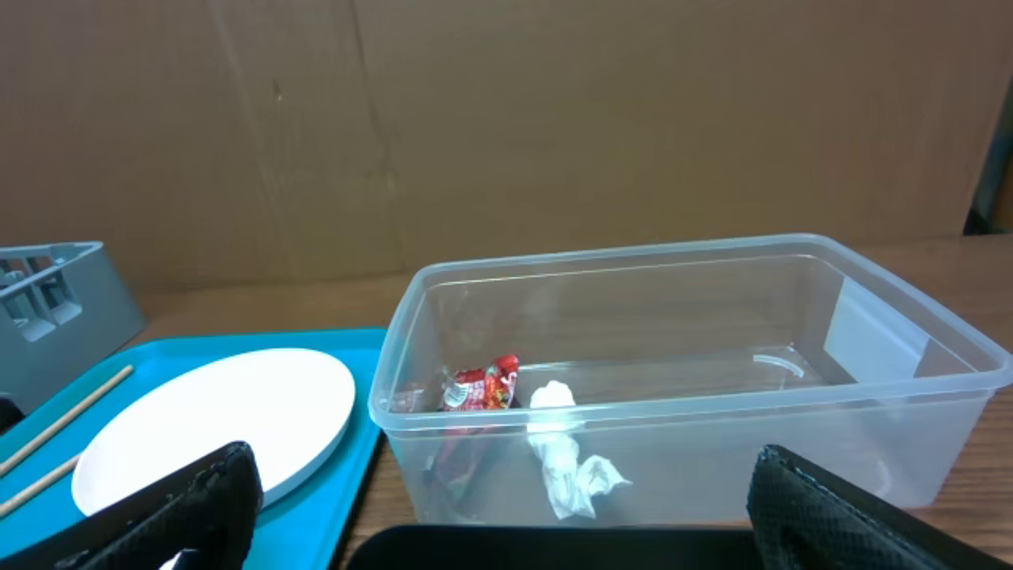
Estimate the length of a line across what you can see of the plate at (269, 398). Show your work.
Actual span ≈ 18.0 cm
Edge pixels: (99, 435), (346, 424)
Span in pixels = sqrt((346 - 99)^2 + (435 - 424)^2) = 247 px
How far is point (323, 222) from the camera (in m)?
0.62
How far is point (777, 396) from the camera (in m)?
0.24
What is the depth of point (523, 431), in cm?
24.9
